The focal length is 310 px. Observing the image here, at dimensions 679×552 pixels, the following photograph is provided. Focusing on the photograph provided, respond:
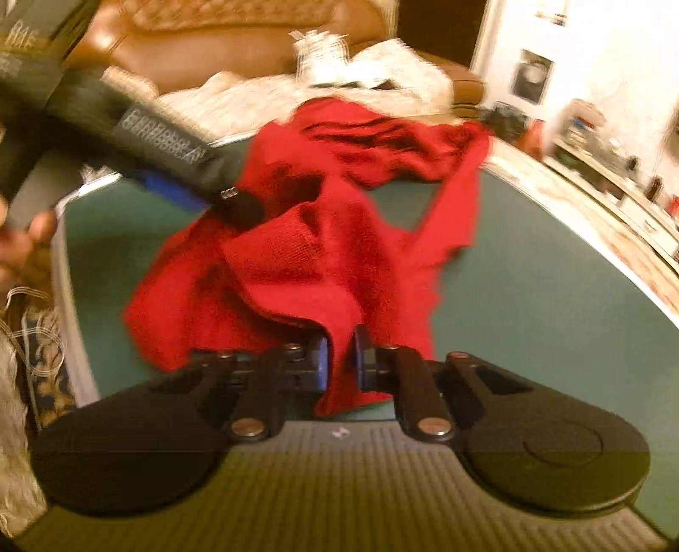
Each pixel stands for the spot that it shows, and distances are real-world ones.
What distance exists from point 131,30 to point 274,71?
2.310ft

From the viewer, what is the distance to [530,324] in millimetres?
304

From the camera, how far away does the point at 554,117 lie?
1608mm

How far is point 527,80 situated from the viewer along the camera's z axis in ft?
5.444

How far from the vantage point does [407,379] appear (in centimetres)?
7.7

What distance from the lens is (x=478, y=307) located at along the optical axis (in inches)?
12.21

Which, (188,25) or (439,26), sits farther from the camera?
(439,26)

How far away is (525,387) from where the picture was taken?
0.219 feet

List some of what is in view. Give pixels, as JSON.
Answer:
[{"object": "red garment", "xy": [340, 263]}]

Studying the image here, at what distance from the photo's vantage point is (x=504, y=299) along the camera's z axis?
324 mm

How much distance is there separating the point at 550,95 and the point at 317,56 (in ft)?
5.213

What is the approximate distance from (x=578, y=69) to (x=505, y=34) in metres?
0.605

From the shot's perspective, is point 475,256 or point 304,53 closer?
point 475,256

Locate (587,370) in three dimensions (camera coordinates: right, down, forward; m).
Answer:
(0.276, 0.127, 0.264)

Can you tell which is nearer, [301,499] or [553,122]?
[301,499]

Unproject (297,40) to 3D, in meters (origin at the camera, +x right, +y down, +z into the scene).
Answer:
(-0.213, -0.982, 1.165)

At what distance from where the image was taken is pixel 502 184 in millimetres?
535

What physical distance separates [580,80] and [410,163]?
2.011 meters
